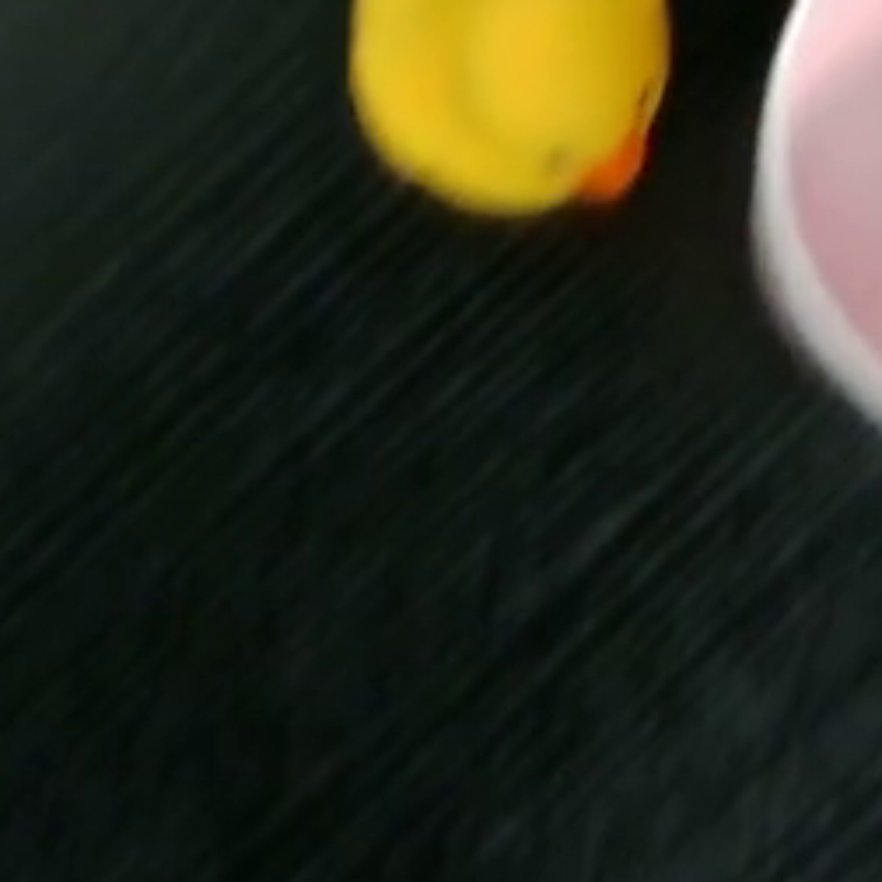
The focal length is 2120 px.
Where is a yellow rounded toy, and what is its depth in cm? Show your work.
Position in the image: (509, 22)
Endpoints: (351, 31), (666, 31)
Size in the image = 666 - 351 = 315 px
Physical size ~ 4.7 cm
Depth = focal length * physical size / size in the image = 2120 * 4.7 / 315 = 31.6 cm
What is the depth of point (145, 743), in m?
0.33
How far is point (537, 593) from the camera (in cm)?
32.5
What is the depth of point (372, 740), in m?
0.33
